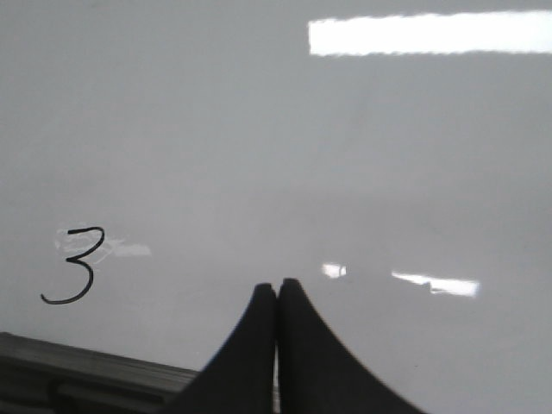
farther object (point (77, 82) | the bare whiteboard at (345, 155)) = point (77, 82)
distance from camera to point (191, 166) (centimeters) = 35.1
d(the bare whiteboard at (345, 155), point (325, 214)) (centimeters) = 4.7
